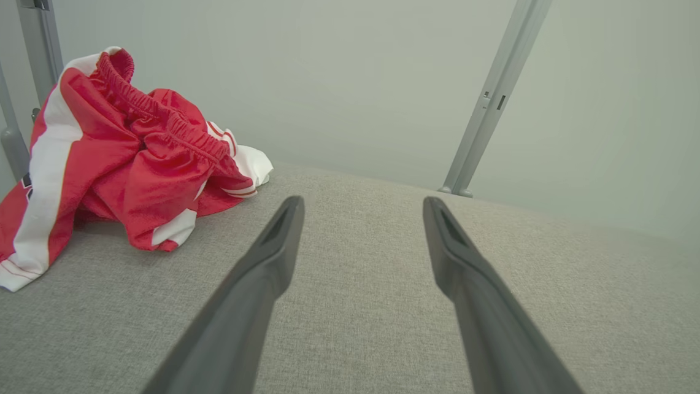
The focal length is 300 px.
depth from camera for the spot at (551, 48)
~63.5 cm

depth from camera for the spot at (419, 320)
~25.3 cm

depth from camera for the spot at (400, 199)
~43.1 cm

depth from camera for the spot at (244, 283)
~7.1 cm

